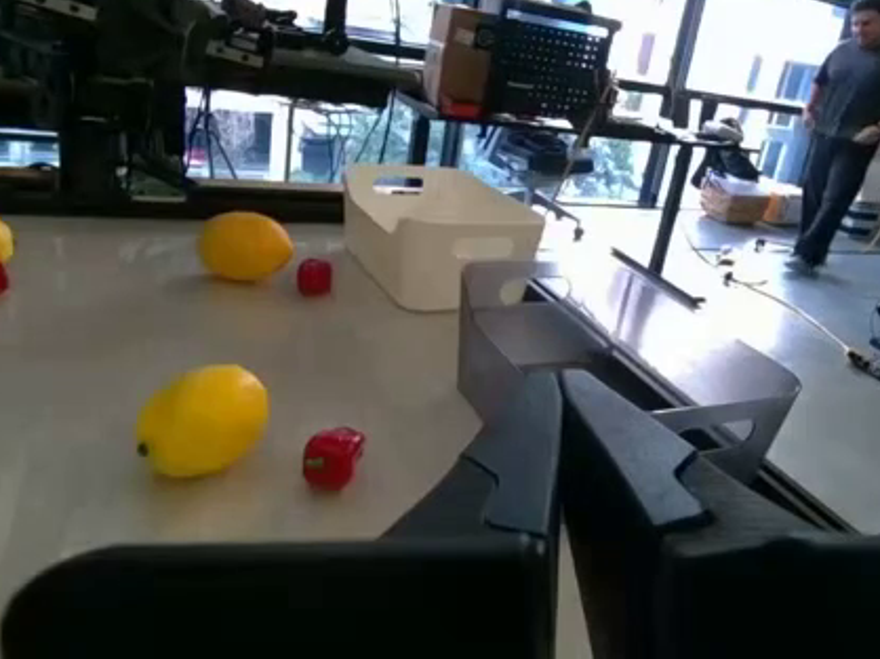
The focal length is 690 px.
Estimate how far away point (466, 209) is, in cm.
72.5
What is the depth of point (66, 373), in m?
0.403
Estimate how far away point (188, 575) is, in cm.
3.4
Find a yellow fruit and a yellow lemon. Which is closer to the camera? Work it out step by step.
Yellow fruit: at (203, 417), depth ≈ 32.5 cm
Yellow lemon: at (245, 238), depth ≈ 54.7 cm
Depths: 32.5 < 54.7
Closer: yellow fruit
